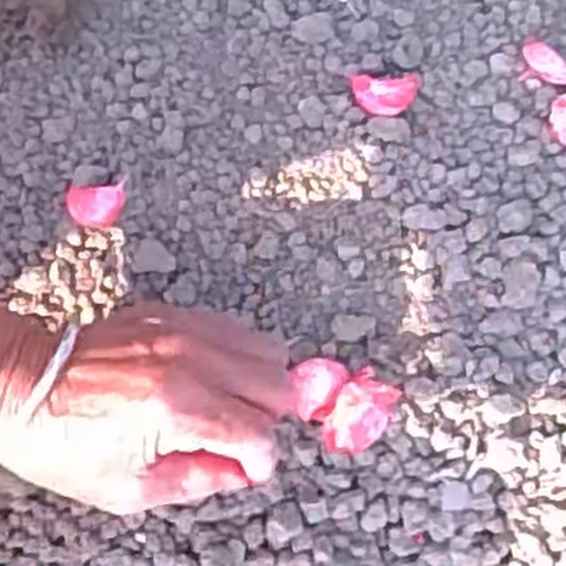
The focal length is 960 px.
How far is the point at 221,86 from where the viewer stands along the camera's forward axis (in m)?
0.47

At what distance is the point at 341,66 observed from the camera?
47.7cm

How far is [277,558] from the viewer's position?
0.45 metres

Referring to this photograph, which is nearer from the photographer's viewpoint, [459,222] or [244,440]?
[244,440]

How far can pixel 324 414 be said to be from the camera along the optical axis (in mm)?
445

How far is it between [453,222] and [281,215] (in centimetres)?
8.3

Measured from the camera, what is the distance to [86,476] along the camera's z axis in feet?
1.21

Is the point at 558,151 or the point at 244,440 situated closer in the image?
the point at 244,440

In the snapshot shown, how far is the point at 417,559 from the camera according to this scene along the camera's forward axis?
451 mm

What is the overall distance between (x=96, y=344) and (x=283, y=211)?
0.13 meters

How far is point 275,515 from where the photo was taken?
1.480 feet

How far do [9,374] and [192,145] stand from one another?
6.28 inches

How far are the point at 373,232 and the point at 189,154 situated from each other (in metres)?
0.10

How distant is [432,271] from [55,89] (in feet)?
0.67

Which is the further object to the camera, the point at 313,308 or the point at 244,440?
the point at 313,308

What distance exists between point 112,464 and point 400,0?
0.27m

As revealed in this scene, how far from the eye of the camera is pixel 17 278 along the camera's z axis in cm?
45.8

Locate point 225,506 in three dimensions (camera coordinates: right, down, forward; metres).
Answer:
(-0.027, 0.103, 0.453)

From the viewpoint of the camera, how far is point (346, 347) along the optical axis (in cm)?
46.2

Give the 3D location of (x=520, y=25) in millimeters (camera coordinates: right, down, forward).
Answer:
(121, -131, 484)

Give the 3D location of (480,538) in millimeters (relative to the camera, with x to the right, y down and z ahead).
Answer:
(91, 117, 450)
